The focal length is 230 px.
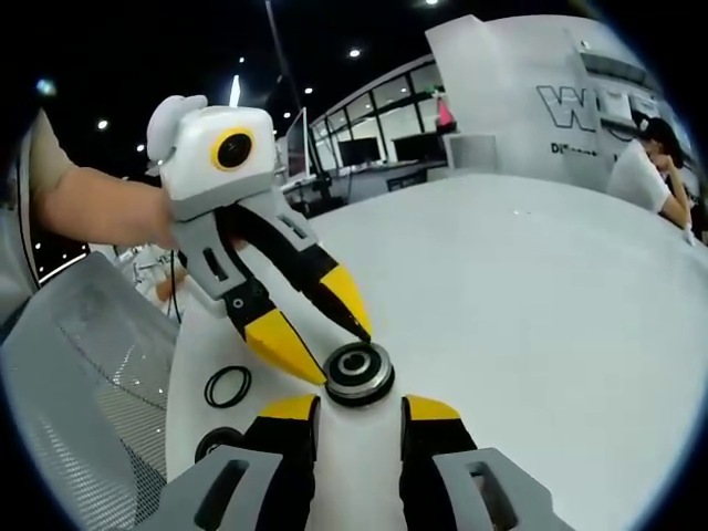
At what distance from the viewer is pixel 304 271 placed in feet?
0.459

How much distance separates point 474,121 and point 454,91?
1.367 ft

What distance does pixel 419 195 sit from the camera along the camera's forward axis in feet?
2.031

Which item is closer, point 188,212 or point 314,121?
point 188,212

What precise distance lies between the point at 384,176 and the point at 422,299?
74.02 inches

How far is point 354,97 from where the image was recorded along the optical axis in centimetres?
320.9

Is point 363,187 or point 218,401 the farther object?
point 363,187

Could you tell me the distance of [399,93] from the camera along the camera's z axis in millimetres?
2728

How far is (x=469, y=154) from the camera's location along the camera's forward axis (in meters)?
1.379

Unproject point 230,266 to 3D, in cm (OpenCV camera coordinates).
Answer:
(-7.0, -0.8, 11.8)

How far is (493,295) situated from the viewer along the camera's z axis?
0.600 ft

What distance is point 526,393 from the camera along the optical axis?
0.099m

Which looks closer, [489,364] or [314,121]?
[489,364]

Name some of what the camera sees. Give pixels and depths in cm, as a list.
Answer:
- held wheel (358, 375): 12.3 cm

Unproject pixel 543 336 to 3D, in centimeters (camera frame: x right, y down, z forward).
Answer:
(13.7, 4.1, 12.7)

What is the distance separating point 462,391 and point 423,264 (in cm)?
16.6

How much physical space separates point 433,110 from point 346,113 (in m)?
1.870

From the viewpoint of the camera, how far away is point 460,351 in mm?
143
